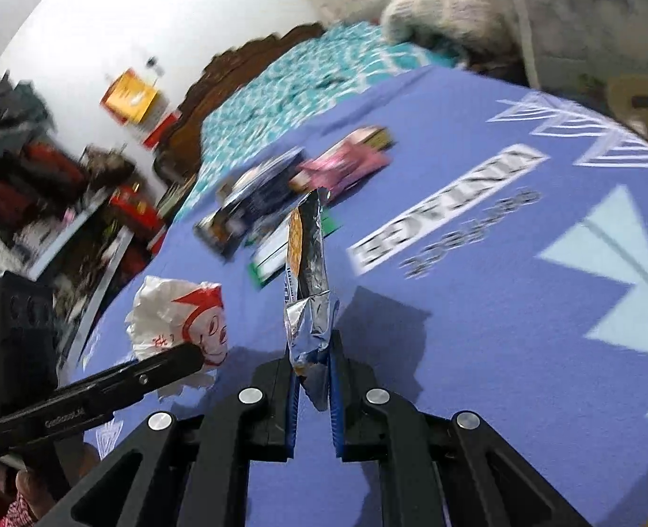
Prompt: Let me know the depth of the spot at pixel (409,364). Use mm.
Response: 135

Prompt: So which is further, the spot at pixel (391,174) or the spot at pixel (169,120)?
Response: spot at pixel (169,120)

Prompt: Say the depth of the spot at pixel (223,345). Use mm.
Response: 165

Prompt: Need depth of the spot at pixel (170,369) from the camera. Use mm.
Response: 135

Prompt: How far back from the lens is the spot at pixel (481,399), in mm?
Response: 102

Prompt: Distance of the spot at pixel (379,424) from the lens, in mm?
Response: 67

